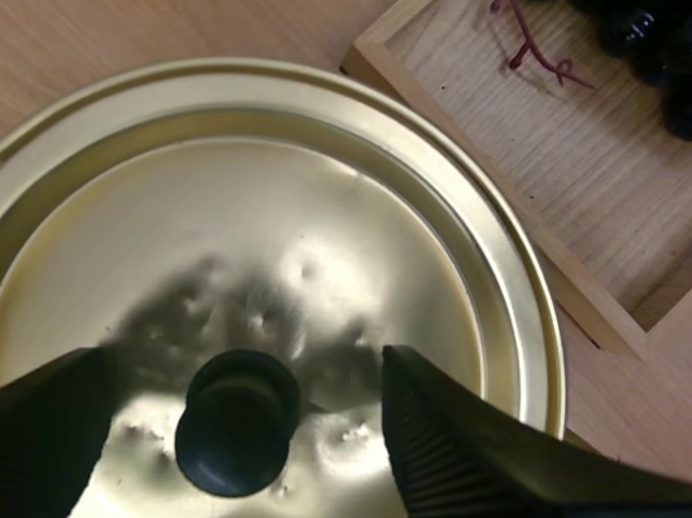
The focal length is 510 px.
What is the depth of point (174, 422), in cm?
12.4
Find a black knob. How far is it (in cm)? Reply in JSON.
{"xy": [239, 422], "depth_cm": 10.0}
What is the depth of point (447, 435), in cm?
7.7
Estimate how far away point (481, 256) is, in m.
0.133
